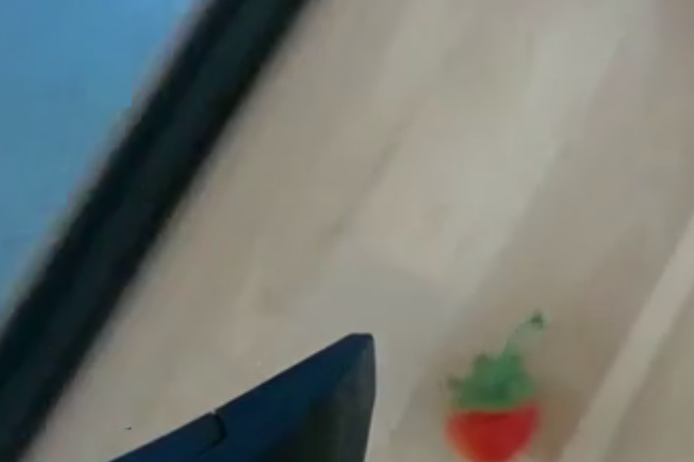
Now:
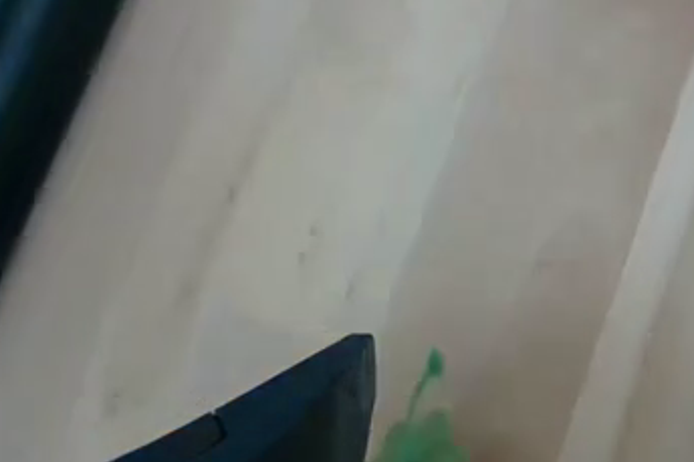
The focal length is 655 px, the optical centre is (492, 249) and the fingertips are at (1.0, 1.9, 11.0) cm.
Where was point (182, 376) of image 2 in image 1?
[319, 296]
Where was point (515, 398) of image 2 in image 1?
[572, 351]
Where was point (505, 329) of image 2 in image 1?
[573, 301]
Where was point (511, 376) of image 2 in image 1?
[570, 335]
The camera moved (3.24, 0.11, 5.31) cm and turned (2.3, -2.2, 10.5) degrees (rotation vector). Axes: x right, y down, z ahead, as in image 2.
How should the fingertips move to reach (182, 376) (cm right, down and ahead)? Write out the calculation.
Same point in image 1: (319, 296)
Lens distortion: small
With the camera's turn undone = (319, 296) rotated by (-2.3, 2.2, -10.5) degrees = (359, 350)
Disparity in x = 359 - 182 = 177 px
Pixels from centre = 359 - 492 = -133 px
Depth = (focal length × move right - pixels from centre × move ahead) / disparity = (655 × 3.24 - (-133) × 5.31) / 177 = (2122.2 - (-706.23)) / 177 = 2828.43 / 177 = 16.0 cm
Right of the camera = (x - centre x) × depth / focal length = (182 - 492) × 16.0 / 655 = -7.6 cm
Down from the camera = (y - centre y) × depth / focal length = (376 - 249) × 16.0 / 655 = 3.1 cm
From the fingertips = (right, down, depth) - fingertips = (-7.6, 3.1, 16.0) - (1.0, 1.9, 11.0) = (-8.6, 1.2, 5.0) cm
Between the fingers? no
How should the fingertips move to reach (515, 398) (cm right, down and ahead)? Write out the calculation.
Same point in image 1: (572, 351)
Lens distortion: small
With the camera's turn undone = (572, 351) rotated by (-2.3, 2.2, -10.5) degrees = (618, 360)
Disparity in x = 618 - 515 = 103 px
Pixels from centre = 618 - 492 = 126 px
Depth = (focal length × move right - pixels from centre × move ahead) / disparity = (655 × 3.24 - 126 × 5.31) / 103 = (2122.2 - 669.06) / 103 = 1453.14 / 103 = 14.1 cm
Right of the camera = (x - centre x) × depth / focal length = (515 - 492) × 14.1 / 655 = 0.5 cm
Down from the camera = (y - centre y) × depth / focal length = (398 - 249) × 14.1 / 655 = 3.2 cm
From the fingertips = (right, down, depth) - fingertips = (0.5, 3.2, 14.1) - (1.0, 1.9, 11.0) = (-0.5, 1.3, 3.1) cm
Between the fingers? no
